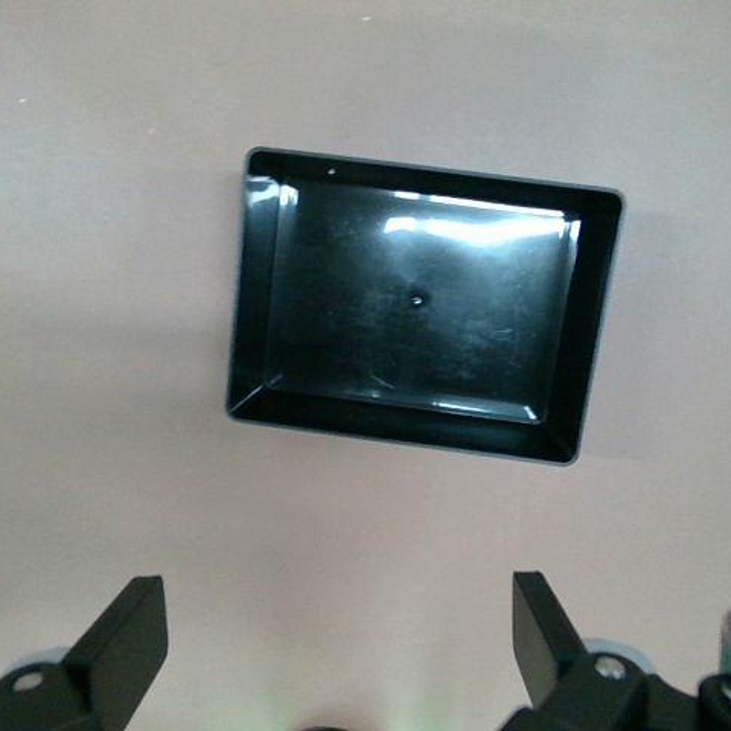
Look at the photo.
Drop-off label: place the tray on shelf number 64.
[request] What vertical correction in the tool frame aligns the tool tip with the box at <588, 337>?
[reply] Looks like 4.3 cm up.
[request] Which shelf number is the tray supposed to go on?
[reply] The tray should go on shelf number 64.
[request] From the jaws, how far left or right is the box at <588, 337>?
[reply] I'd say 20.9 cm right.
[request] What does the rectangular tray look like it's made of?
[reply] Shiny plastic
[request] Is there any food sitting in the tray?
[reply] No, there isn't
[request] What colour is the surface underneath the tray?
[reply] The surface is a pale pinkish beige.
